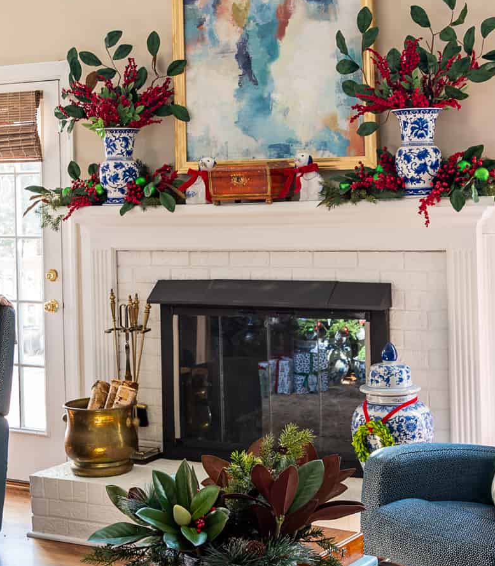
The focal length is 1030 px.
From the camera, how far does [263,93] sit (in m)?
4.59

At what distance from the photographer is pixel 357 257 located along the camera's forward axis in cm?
439

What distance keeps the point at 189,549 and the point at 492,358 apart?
2438 mm

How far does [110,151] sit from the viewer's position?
476cm

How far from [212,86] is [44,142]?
104cm

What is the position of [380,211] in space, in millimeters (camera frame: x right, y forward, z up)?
(547, 4230, 292)

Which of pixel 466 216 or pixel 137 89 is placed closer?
pixel 466 216

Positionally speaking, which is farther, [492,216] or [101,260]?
[101,260]

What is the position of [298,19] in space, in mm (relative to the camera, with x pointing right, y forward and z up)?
(219, 4493, 1136)

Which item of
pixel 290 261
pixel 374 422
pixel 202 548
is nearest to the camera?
pixel 202 548

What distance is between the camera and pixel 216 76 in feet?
15.4

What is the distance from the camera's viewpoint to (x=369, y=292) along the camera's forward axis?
170 inches

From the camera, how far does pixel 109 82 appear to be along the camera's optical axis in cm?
469

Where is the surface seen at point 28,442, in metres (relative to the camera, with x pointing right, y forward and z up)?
(-1.13, 5.39, -0.83)

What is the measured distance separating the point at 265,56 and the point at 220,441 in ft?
5.72

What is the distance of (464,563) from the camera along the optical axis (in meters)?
2.79

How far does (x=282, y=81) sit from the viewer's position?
4.55m

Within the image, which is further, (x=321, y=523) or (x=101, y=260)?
(x=101, y=260)

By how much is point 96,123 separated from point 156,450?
5.02 feet

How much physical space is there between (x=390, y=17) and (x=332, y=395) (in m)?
1.62

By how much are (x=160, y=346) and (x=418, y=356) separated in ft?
4.16

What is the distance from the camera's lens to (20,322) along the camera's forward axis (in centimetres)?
543

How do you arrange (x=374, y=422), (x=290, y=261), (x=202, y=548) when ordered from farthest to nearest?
1. (x=290, y=261)
2. (x=374, y=422)
3. (x=202, y=548)
